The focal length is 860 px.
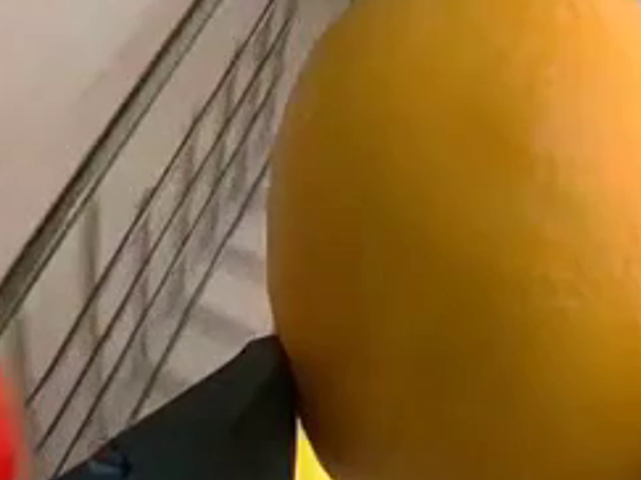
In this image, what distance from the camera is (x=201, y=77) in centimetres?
35.0

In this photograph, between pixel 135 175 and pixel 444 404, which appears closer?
pixel 444 404

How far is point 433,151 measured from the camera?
8.3cm

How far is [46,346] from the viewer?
0.28 metres

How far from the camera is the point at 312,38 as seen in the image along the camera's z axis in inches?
14.96

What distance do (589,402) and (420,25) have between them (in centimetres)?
4.2

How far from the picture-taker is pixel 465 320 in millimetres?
84

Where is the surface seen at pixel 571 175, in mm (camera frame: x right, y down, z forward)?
(24, -6, 80)

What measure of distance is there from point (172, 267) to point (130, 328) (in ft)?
0.08

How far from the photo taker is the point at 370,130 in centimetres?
8.6

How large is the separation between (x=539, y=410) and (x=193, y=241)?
0.778ft

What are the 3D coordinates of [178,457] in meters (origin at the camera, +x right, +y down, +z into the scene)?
(-0.012, 0.018, 0.074)

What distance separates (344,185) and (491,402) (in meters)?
0.03

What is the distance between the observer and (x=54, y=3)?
0.34 m

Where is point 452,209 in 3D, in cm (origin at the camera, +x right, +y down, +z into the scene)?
(1.3, -0.3, 8.2)

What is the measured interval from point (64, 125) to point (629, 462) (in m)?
0.27

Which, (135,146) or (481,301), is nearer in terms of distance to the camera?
(481,301)

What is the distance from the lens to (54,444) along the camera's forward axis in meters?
0.26

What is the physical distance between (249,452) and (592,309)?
0.04 meters

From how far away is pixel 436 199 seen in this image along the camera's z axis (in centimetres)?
8.3

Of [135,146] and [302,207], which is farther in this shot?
[135,146]
